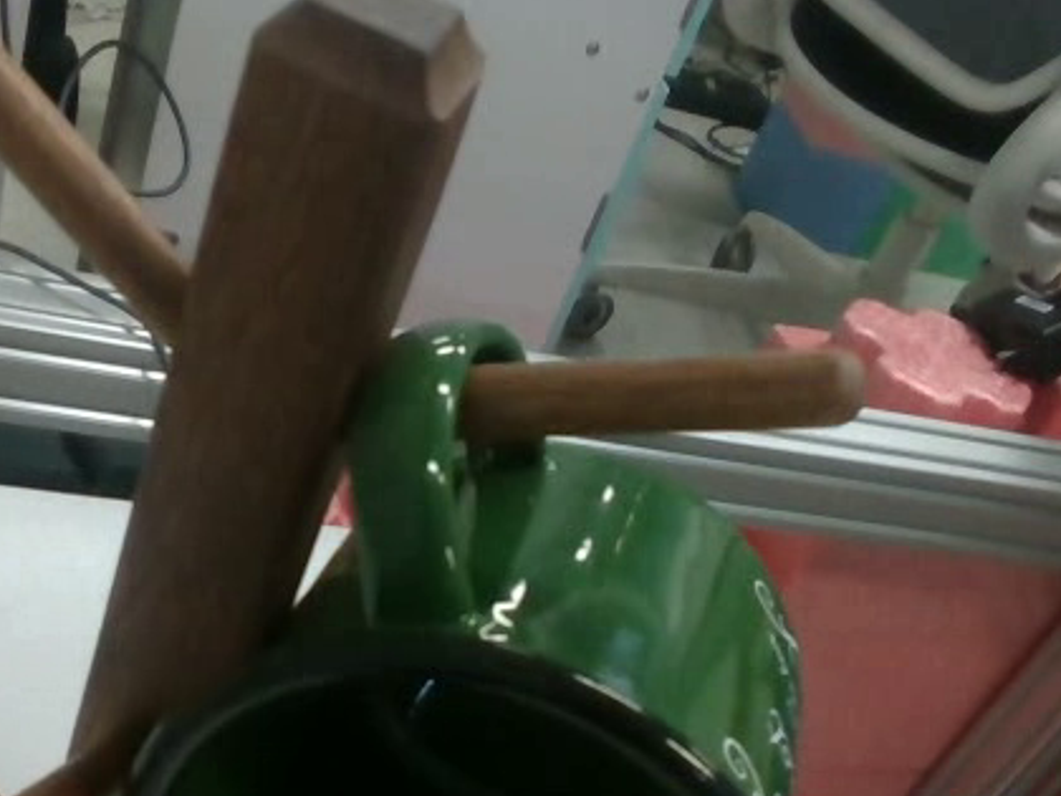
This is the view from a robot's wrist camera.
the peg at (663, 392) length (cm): 5
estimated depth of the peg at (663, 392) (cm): 18
